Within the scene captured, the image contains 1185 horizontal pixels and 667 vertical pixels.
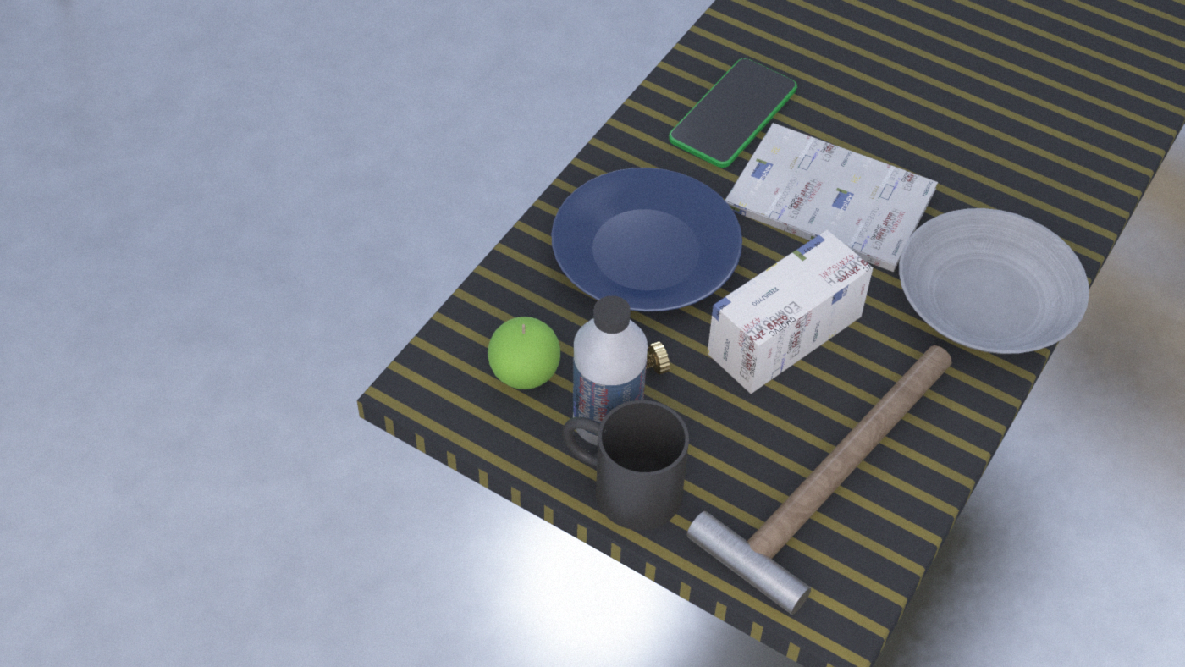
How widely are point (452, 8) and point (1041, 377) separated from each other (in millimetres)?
1280

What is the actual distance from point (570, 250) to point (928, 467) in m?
0.40

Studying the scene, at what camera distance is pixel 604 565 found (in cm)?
228.6

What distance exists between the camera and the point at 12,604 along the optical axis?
87.84 inches

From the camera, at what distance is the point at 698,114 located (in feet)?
5.48

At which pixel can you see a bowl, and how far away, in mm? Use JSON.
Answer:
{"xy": [994, 280], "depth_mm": 1544}

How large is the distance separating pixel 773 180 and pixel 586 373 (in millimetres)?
372

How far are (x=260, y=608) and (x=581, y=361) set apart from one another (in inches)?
41.78

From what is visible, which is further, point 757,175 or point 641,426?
point 757,175

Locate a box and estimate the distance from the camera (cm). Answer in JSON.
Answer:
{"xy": [788, 311], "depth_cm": 142.7}

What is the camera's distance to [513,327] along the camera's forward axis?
1.43 metres

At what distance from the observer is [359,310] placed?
8.406 ft

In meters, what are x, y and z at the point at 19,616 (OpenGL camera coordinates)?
(-0.793, -0.391, -2.220)

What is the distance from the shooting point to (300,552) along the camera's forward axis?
7.514 feet

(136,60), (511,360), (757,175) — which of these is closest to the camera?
(511,360)

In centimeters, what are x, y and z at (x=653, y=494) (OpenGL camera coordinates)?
(5.0, -13.3, -132.8)

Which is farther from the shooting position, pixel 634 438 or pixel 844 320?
pixel 844 320

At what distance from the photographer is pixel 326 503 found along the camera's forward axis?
2.34 meters

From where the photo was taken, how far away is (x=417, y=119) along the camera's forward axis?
2827mm
